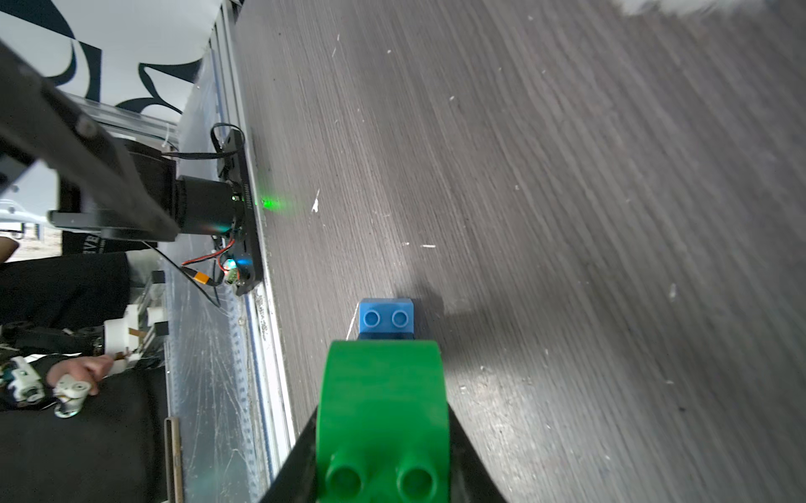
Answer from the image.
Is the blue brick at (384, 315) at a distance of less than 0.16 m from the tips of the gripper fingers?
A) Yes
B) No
A)
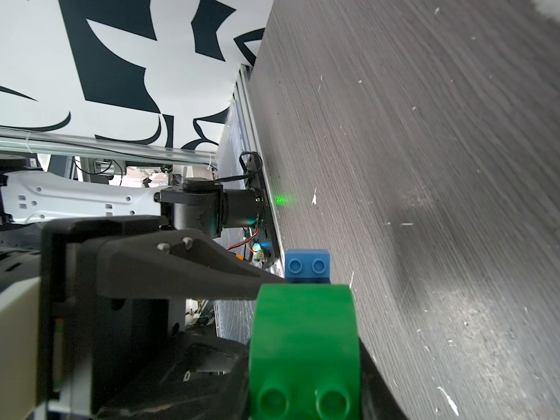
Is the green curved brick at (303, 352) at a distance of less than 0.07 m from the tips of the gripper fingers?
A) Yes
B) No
A)
